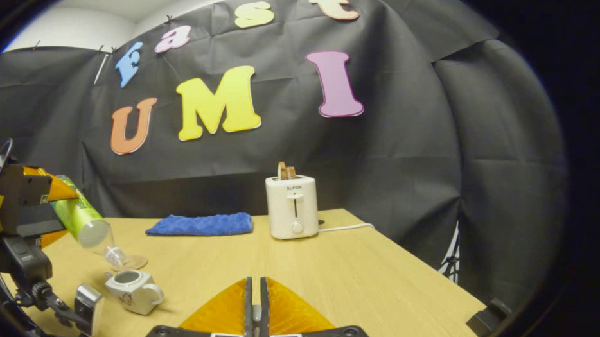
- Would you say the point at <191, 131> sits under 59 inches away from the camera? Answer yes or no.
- yes
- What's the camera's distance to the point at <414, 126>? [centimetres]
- 65.1 centimetres
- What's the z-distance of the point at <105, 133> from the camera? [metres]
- 0.731 metres
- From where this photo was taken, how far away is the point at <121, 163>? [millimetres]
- 716 millimetres
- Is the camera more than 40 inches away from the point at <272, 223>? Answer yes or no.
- no
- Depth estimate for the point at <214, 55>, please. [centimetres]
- 76.5 centimetres
